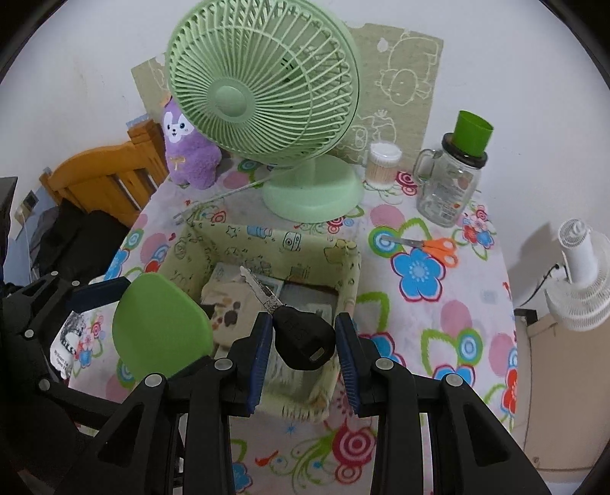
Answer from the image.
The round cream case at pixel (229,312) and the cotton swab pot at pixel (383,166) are 12.4 in apart.
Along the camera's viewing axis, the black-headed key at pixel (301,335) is 4.3 in out.
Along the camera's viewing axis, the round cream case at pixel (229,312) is 9.5 in out.
